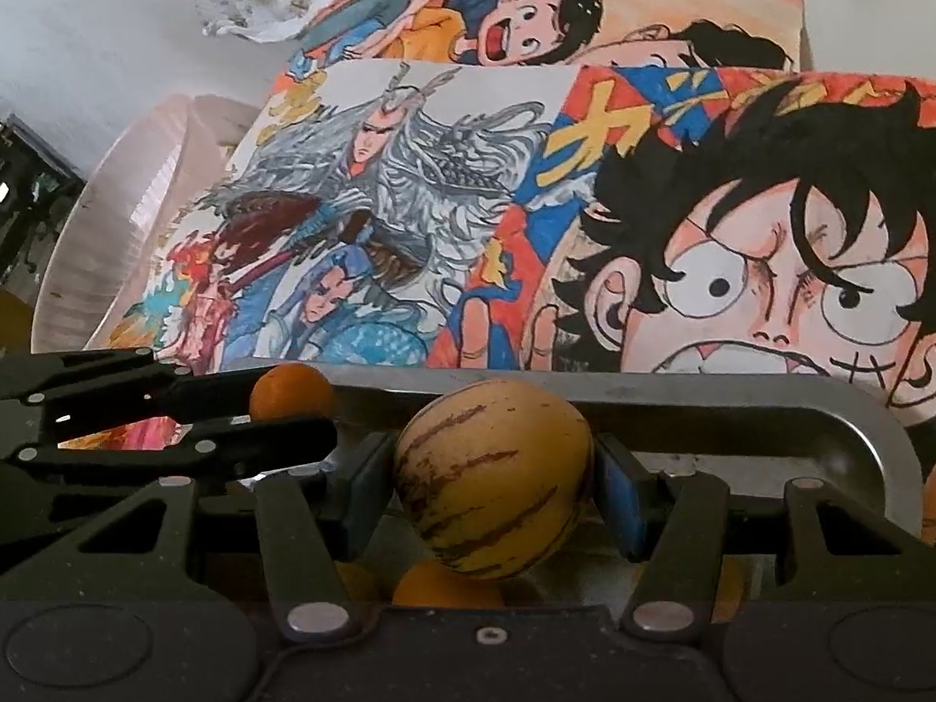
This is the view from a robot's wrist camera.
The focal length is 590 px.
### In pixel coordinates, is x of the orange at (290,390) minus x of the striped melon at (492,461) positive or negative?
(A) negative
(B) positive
A

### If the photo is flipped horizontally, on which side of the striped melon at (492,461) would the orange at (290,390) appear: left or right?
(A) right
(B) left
A

